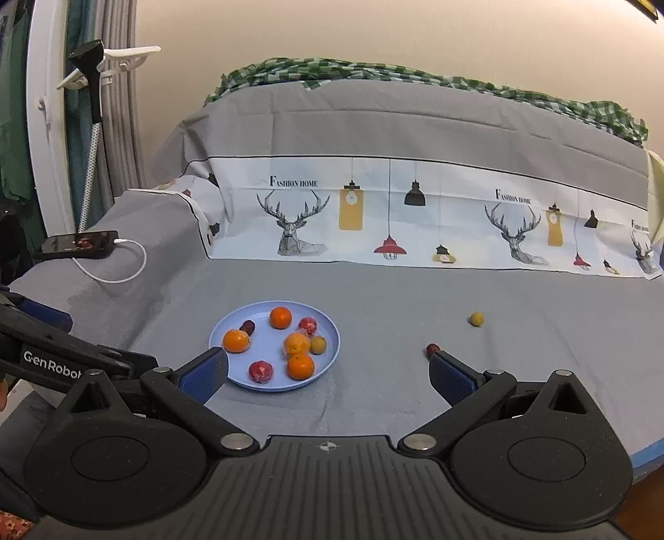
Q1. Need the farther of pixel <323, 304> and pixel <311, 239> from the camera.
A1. pixel <311, 239>

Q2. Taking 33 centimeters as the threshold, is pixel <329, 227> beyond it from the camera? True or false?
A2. True.

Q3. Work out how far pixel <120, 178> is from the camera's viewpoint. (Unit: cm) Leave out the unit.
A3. 89.3

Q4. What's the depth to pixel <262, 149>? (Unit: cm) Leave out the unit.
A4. 77.3

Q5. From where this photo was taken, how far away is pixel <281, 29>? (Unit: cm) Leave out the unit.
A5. 75.5

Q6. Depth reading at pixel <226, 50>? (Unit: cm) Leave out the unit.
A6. 79.7

